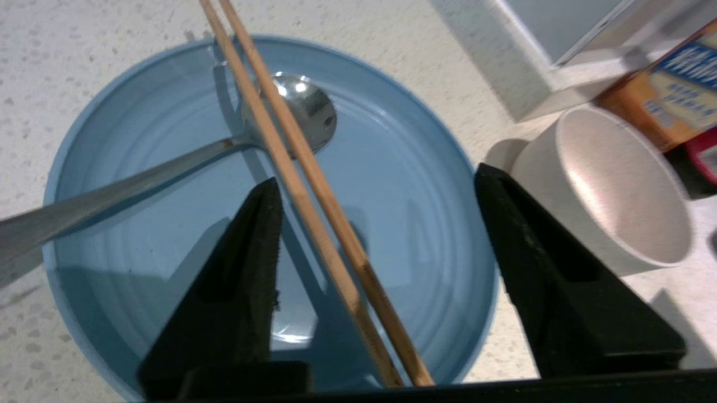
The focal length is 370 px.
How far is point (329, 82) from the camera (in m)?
0.22
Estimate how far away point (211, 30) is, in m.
0.22
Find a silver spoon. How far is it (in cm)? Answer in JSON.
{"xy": [314, 115], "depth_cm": 20.2}
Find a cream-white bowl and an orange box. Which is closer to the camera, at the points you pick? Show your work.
Cream-white bowl: at (616, 190), depth ~ 26.9 cm
Orange box: at (666, 95), depth ~ 31.3 cm
Compare the depths: 26.9 < 31.3
Answer: cream-white bowl
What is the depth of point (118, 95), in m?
0.16
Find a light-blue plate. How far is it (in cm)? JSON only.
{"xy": [404, 184], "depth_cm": 21.7}
